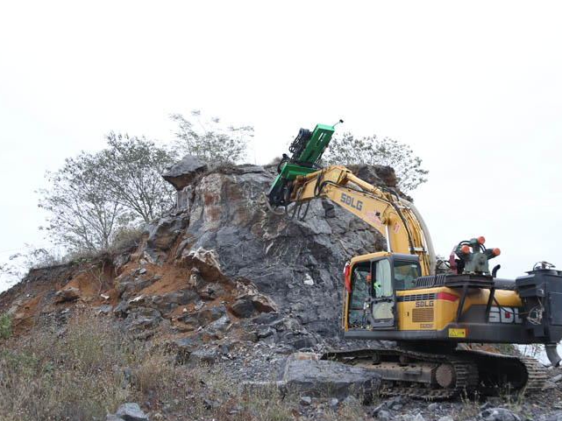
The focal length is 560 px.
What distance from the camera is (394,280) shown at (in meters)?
9.59

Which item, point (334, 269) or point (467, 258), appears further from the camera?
point (334, 269)

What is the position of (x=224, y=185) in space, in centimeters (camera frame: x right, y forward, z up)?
(-160, 1611, 72)

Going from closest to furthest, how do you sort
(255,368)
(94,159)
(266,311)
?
(255,368) → (266,311) → (94,159)

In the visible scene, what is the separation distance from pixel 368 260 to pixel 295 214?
16.6 feet

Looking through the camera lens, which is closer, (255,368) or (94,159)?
(255,368)

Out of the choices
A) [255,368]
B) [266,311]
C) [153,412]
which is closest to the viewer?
[153,412]

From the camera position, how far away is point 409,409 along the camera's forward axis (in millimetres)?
8457

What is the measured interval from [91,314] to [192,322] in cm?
382

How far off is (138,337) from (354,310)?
5483mm

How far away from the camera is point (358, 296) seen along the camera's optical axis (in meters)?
10.8

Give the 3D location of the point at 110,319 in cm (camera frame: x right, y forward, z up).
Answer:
(-377, 1244, -242)

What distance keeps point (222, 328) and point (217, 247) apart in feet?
8.67

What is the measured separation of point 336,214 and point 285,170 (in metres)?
3.17

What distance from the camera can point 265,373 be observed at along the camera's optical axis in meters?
10.4

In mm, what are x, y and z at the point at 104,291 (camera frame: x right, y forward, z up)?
(-5273, 16932, -2422)

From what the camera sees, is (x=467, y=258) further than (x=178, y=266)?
No

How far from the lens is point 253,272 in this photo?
14.5 meters

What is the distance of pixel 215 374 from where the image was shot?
938cm

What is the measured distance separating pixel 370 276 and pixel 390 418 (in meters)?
3.18

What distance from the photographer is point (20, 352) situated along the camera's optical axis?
287 inches

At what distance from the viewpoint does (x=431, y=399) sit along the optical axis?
869 centimetres

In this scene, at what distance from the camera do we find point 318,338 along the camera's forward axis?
1319 centimetres
